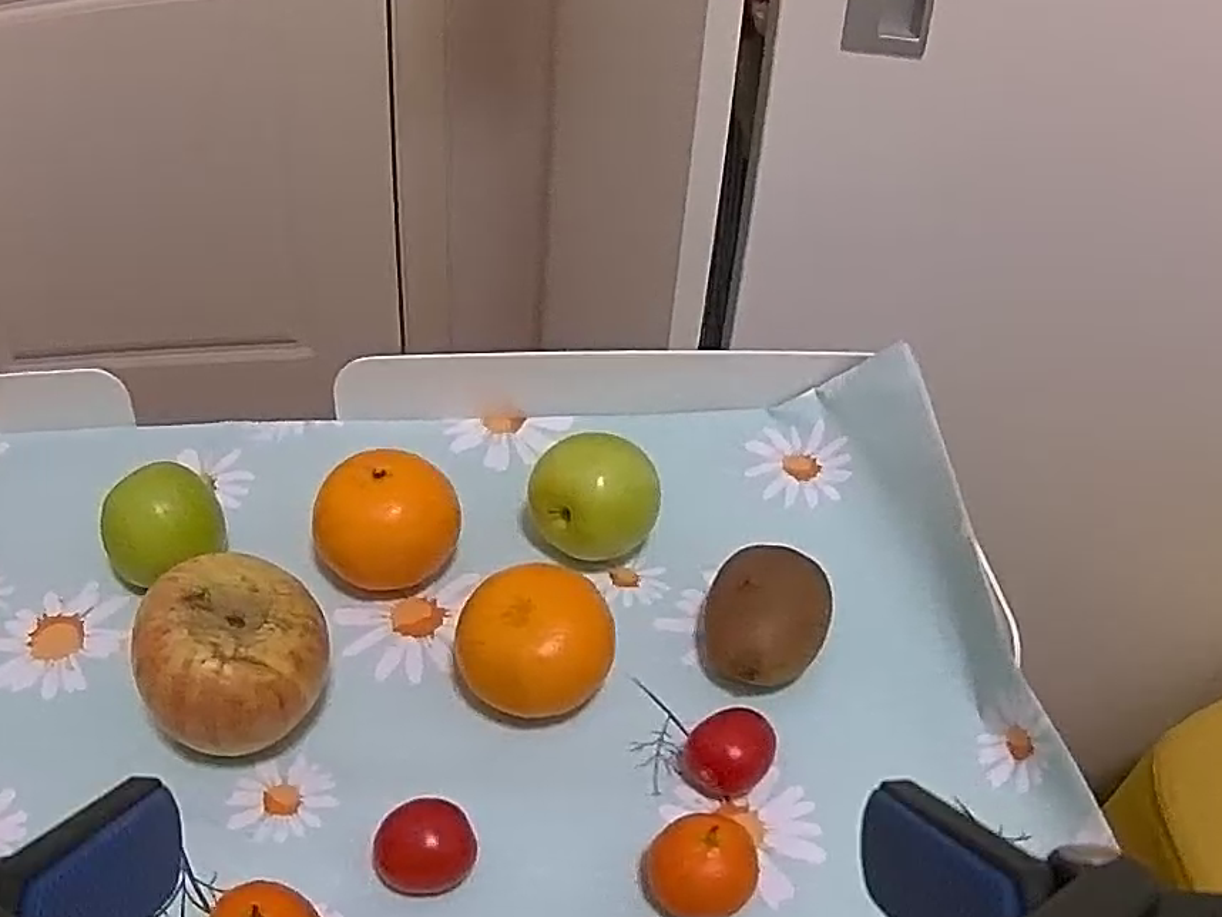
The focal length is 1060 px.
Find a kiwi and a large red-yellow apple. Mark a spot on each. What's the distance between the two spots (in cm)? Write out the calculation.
Kiwi: pixel (764, 614), depth ≈ 39.3 cm
Large red-yellow apple: pixel (231, 651), depth ≈ 34.4 cm
Difference across the image ≈ 18.9 cm
Depth difference = 39.3 − 34.4 = 4.9 cm
Straight-line distance = √(difference across the image² + depth difference²) = √(18.9² + 4.9²) = 19.5 cm
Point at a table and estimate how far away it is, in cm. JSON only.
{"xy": [927, 462], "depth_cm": 44.5}
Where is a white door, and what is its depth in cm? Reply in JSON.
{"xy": [130, 19], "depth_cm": 114.1}
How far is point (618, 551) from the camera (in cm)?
44.1
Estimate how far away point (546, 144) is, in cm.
131.0
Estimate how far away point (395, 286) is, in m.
1.453
